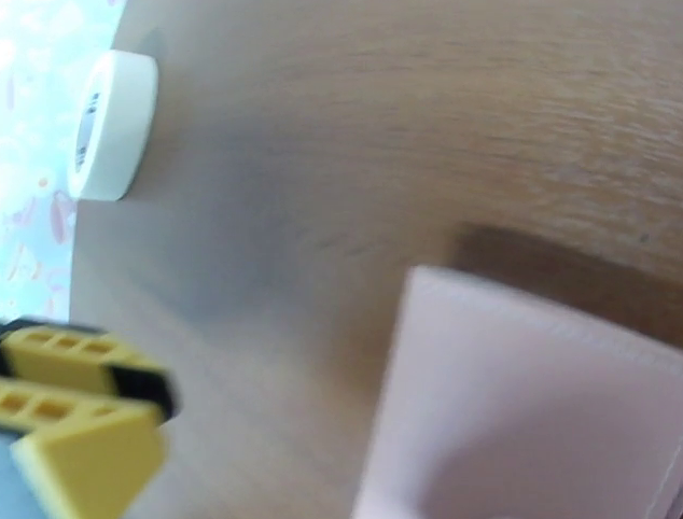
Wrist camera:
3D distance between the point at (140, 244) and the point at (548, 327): 0.25 m.
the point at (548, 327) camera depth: 0.08 m.
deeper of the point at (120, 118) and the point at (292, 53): The point at (120, 118).
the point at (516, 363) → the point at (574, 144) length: 0.05 m.
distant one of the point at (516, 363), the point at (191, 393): The point at (191, 393).
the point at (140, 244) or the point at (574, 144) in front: The point at (574, 144).
